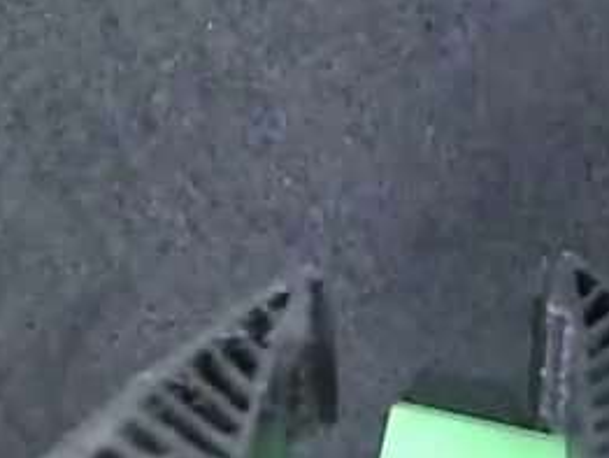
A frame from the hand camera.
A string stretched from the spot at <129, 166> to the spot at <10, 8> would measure 3.3 cm.
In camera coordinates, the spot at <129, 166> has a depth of 16.9 cm.
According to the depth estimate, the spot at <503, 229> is 15.7 cm from the camera.
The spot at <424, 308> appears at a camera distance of 15.8 cm.
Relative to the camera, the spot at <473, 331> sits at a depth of 15.6 cm.
